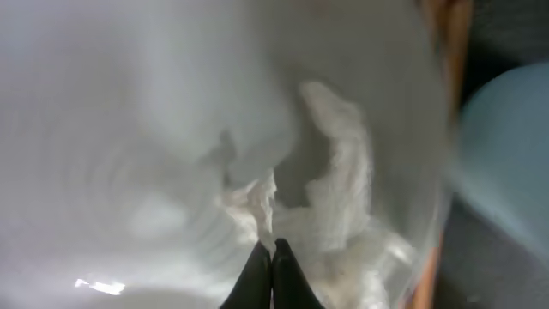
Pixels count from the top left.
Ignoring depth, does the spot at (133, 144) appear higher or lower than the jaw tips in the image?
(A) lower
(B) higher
(B)
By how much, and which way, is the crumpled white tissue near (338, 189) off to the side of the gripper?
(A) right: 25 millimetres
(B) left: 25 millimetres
(A)
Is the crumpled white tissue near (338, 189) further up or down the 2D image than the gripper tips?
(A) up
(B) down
(A)
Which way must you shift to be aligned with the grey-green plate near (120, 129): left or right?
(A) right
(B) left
(B)
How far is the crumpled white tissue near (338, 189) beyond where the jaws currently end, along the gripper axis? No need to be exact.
18 millimetres
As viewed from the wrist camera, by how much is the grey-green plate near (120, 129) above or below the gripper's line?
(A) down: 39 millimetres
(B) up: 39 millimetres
(B)
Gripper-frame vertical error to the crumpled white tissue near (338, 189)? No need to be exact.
up: 14 millimetres
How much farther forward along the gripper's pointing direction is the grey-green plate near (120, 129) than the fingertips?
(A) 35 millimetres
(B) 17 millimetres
(B)
